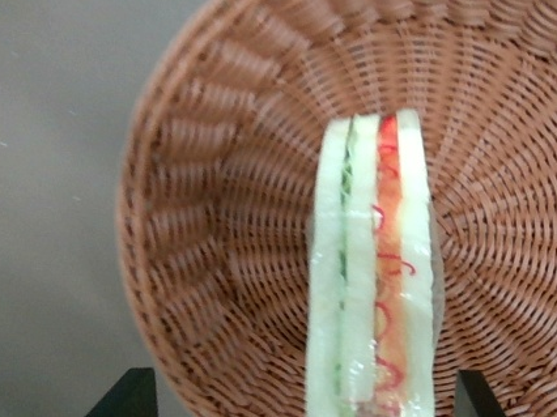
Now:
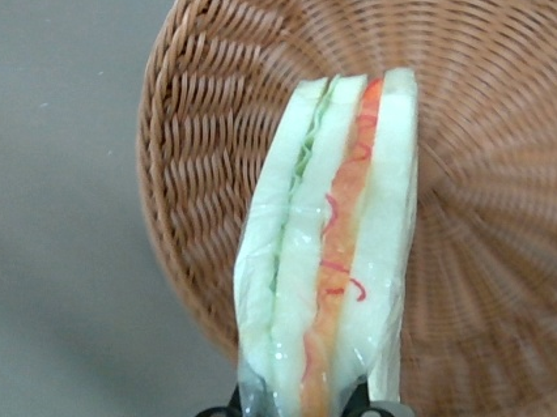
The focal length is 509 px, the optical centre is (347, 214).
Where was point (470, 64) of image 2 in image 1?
[471, 123]
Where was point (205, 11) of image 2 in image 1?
[204, 57]
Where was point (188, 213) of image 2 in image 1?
[170, 269]
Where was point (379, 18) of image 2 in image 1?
[381, 73]
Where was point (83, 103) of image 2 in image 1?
[49, 145]
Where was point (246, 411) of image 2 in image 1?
on the gripper
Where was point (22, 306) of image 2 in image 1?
out of view
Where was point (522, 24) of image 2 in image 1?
[520, 85]
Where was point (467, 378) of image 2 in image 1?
out of view
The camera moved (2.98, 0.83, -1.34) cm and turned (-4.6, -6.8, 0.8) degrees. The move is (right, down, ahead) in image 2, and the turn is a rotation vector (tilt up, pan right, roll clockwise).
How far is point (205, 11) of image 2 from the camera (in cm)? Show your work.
In image 1: (204, 57)
Lens distortion: small
Without the rotation = (204, 57) rotated by (4.6, 6.8, -0.8) degrees = (262, 17)
Disparity in x = 262 - 205 = 57 px
Pixels from centre = 262 - 347 = -85 px
Depth = (focal length * move right - pixels from centre * move ahead) / disparity = (509 * 2.98 - (-85) * (-1.34)) / 57 = (1516.82 - 113.9) / 57 = 1402.92 / 57 = 24.6 cm
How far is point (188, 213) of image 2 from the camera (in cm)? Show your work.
In image 1: (170, 269)
Lens distortion: small
Without the rotation = (170, 269) rotated by (4.6, 6.8, -0.8) degrees = (237, 229)
Disparity in x = 237 - 188 = 49 px
Pixels from centre = 237 - 347 = -110 px
Depth = (focal length * move right - pixels from centre * move ahead) / disparity = (509 * 2.98 - (-110) * (-1.34)) / 49 = (1516.82 - 147.4) / 49 = 1369.42 / 49 = 27.9 cm
